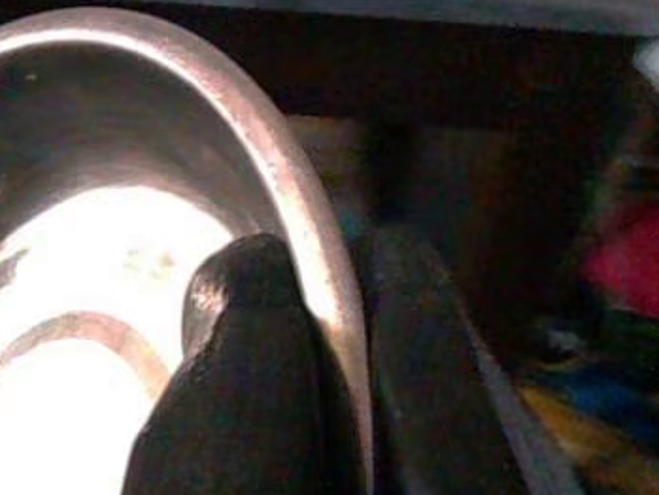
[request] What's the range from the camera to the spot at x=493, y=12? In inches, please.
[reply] about 17.5 inches
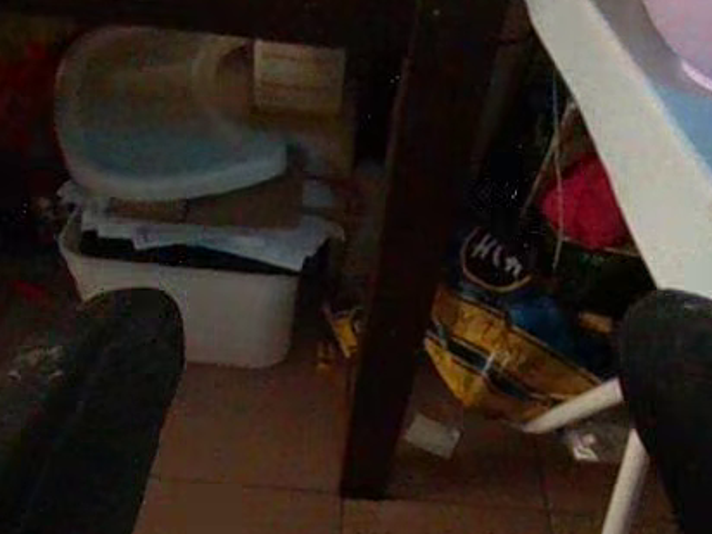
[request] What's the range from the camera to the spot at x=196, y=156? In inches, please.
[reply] about 35.8 inches
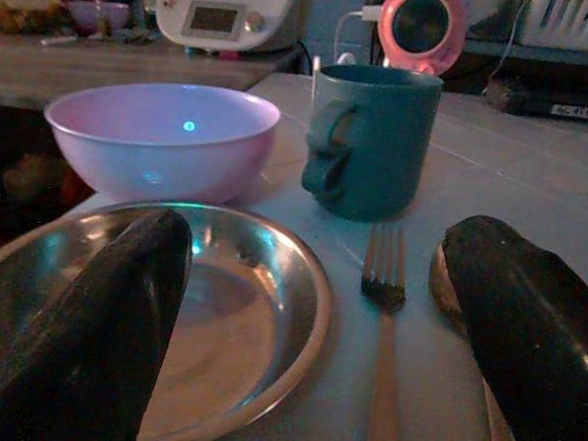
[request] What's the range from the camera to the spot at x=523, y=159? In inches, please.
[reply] about 16.1 inches
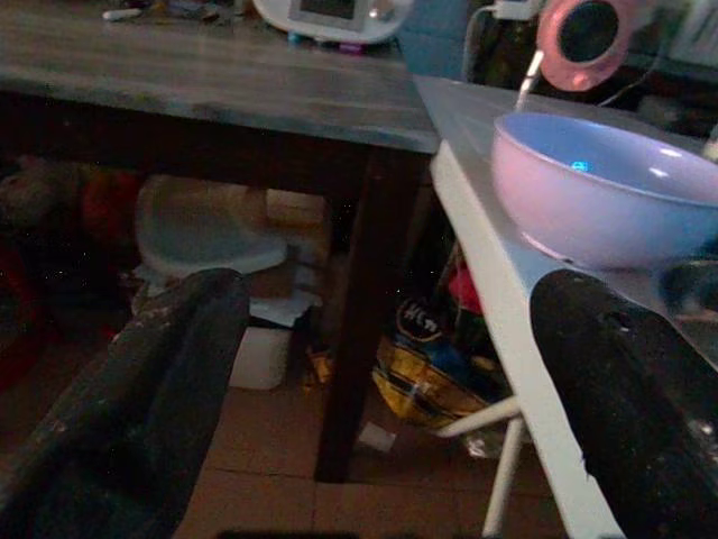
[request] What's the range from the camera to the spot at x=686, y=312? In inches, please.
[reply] about 9.1 inches
